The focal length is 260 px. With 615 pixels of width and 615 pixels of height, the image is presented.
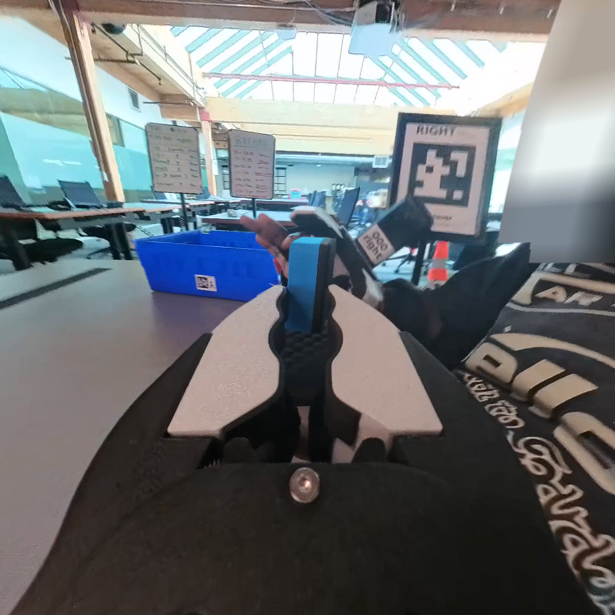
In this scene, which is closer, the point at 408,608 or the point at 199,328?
the point at 408,608

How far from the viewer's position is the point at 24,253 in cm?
193.8

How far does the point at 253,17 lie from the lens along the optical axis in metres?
3.172

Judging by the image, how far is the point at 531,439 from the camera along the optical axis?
211 mm

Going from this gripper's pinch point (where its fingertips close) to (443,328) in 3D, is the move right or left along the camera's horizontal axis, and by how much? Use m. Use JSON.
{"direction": "right", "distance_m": 0.205}

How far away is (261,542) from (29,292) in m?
0.706

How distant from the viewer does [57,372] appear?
0.924 ft

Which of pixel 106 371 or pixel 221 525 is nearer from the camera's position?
pixel 221 525

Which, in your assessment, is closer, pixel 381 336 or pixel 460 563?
pixel 460 563

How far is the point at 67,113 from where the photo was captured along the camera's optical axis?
4.473 meters

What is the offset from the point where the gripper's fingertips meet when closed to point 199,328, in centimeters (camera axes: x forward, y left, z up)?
(24.4, 16.1, -4.1)

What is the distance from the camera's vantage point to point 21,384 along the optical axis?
0.263 metres

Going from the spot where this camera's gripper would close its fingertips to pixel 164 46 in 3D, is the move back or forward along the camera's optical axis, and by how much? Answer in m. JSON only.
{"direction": "forward", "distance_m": 4.446}

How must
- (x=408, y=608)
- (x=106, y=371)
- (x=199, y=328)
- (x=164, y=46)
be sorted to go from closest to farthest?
(x=408, y=608), (x=106, y=371), (x=199, y=328), (x=164, y=46)

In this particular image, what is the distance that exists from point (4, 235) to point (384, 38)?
4.070 metres

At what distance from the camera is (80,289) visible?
0.529 meters

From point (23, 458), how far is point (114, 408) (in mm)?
60

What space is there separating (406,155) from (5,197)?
11.063 feet

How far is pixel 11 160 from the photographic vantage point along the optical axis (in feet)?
12.710

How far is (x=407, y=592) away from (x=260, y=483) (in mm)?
28

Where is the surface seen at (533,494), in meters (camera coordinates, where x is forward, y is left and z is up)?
(0.051, -0.045, -0.037)

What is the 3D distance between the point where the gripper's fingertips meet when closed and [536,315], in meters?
0.261

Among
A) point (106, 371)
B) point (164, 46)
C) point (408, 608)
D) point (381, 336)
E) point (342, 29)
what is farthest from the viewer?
point (164, 46)

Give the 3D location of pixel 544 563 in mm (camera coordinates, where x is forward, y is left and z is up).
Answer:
(43, -39, -43)

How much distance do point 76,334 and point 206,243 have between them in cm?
37.6

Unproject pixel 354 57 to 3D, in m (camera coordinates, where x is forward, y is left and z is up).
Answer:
(4.972, -0.898, 4.824)

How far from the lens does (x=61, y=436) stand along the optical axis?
208mm
